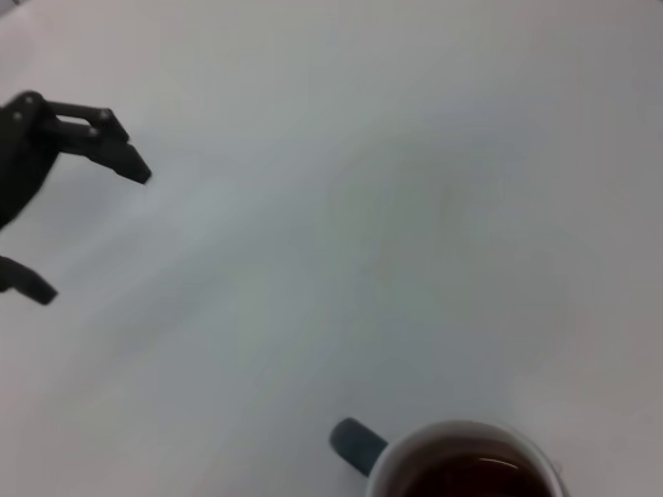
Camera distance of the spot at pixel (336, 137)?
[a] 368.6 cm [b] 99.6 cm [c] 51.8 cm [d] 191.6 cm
[c]
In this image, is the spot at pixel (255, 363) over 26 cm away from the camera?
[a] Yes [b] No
[a]
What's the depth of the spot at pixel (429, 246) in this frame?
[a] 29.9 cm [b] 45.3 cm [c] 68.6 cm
[b]
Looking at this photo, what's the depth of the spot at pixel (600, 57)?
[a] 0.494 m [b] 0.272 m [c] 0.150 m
[a]
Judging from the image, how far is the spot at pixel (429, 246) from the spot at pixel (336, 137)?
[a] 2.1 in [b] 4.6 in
[b]
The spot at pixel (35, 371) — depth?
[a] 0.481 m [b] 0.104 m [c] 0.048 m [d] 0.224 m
[a]
